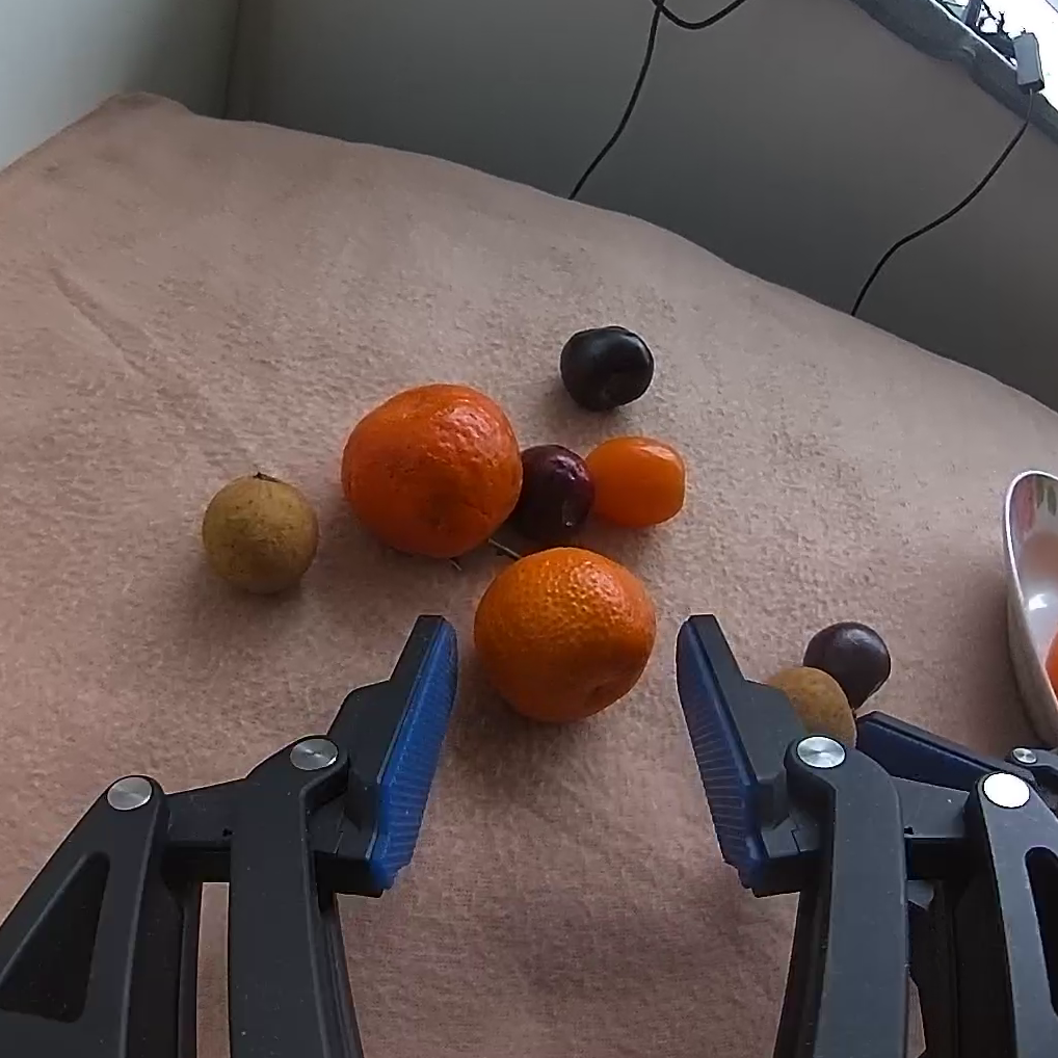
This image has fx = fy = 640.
If someone pokes the left side of the brown round fruit near (261,533) from the camera's perspective, does it slide closer or farther with respect to the kumquat?
closer
Suppose the kumquat and the bigger mandarin near (430,469) swapped positions. From the camera's view, which side of the bigger mandarin near (430,469) would the kumquat sit on, right or left?
left
Should a rope on the brown round fruit near (261,533) be pulled leftwards to centre it in the frame?
no
